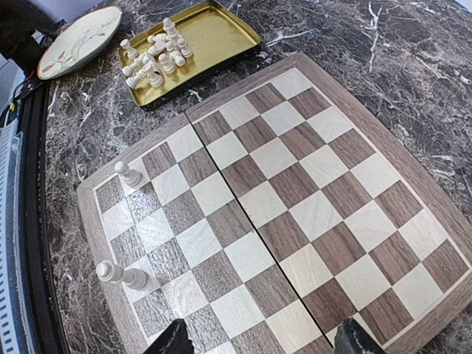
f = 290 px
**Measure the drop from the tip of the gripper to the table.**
The drop is 0.127 m.

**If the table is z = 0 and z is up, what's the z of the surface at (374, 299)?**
It's 0.025 m up.

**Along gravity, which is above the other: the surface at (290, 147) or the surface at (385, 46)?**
The surface at (290, 147) is higher.

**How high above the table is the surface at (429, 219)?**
It's 0.025 m up.

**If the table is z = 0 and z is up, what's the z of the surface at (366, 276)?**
It's 0.025 m up.

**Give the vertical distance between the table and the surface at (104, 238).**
It's 0.024 m up.

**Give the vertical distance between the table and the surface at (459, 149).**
Its height is 0.000 m.

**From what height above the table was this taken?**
It's 0.232 m up.

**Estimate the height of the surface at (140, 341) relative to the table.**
It's 0.024 m up.

